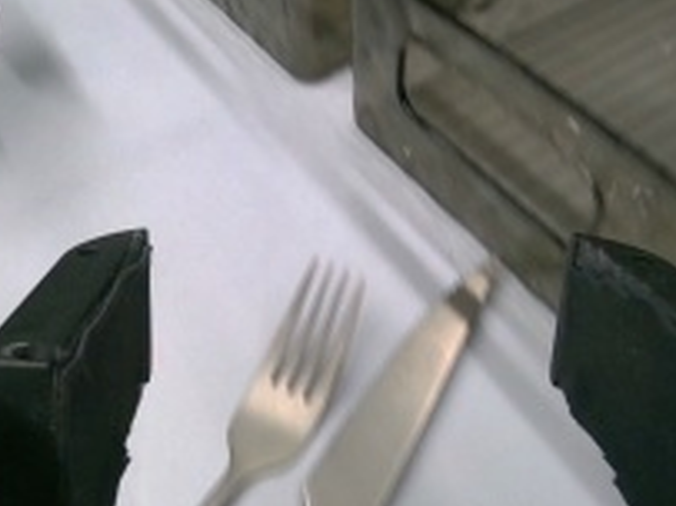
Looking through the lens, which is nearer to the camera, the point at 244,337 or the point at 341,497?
the point at 341,497

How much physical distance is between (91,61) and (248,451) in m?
0.206

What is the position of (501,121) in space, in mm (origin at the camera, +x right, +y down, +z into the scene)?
(63, -51, 284)

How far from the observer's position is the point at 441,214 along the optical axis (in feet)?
0.843

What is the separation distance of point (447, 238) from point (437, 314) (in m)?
0.035

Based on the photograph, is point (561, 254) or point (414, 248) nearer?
point (561, 254)

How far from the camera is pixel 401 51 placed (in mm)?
232

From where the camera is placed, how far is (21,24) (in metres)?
0.343

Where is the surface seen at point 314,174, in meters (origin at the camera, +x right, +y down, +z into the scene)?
(-0.009, -0.030, 0.272)

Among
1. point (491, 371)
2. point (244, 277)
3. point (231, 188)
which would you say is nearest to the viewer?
point (491, 371)

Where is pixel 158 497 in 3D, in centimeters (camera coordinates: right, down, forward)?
(-5.0, 6.8, 19.9)

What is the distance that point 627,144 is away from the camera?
17.1 centimetres

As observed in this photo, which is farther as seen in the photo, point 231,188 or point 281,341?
point 231,188

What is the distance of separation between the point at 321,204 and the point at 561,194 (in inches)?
3.32

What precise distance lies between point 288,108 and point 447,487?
0.165m

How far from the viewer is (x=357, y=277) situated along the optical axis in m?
0.242

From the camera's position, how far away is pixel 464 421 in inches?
8.29

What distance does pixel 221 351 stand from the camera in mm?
227

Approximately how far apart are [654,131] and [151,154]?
0.633ft

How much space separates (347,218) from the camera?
0.259 m

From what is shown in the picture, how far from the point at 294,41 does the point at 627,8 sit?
0.497ft

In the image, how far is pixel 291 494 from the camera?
0.651 ft

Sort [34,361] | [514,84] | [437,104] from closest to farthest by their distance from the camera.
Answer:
[34,361], [514,84], [437,104]
